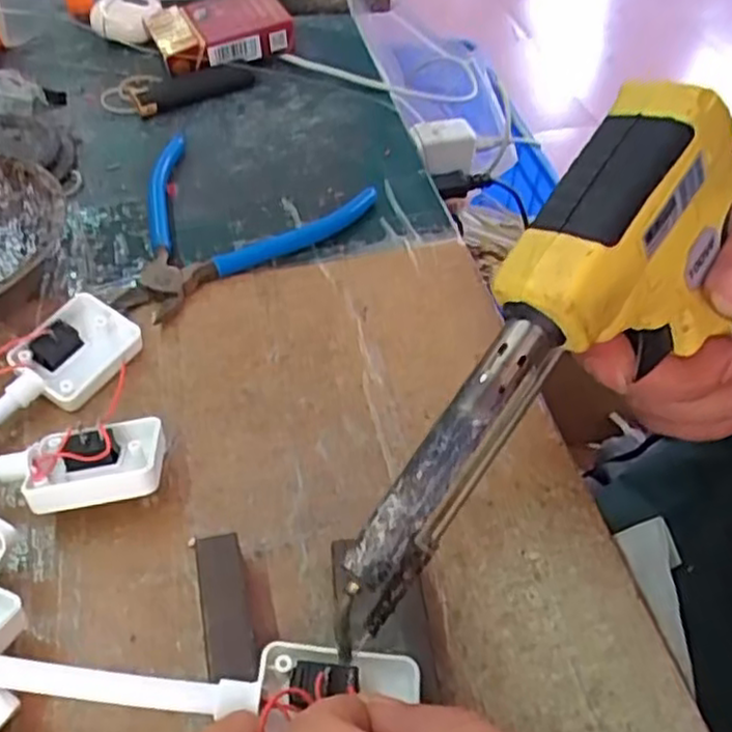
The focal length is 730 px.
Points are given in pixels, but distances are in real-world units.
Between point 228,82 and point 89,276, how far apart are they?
0.194 metres

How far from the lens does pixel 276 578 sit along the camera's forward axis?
0.858 ft

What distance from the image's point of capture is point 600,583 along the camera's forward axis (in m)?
0.263

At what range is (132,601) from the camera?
9.98 inches

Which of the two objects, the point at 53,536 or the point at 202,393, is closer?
the point at 53,536

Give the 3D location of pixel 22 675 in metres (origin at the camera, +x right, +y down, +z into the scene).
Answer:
(-0.095, 0.086, 0.199)

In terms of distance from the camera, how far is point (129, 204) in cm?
40.9

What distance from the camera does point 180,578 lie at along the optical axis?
0.852ft

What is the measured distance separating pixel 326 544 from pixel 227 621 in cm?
5.2

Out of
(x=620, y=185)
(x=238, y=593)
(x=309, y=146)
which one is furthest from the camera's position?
(x=309, y=146)

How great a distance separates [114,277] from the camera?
36.9 centimetres

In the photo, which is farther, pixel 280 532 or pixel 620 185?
pixel 280 532

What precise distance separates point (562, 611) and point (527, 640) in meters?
0.017

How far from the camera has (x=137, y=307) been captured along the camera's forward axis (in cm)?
34.9

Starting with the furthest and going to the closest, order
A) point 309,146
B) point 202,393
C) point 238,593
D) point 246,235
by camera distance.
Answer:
1. point 309,146
2. point 246,235
3. point 202,393
4. point 238,593

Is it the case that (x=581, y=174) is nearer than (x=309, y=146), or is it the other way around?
(x=581, y=174)

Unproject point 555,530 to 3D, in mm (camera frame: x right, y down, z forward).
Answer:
(71, 62, 277)

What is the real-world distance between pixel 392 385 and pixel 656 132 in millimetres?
152

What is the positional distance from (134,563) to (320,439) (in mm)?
87

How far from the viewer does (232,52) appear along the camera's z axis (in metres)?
0.493

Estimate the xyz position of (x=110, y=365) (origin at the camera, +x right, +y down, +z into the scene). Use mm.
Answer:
(-111, 0, 314)

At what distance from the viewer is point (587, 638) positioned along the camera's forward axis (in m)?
0.250

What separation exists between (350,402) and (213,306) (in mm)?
90
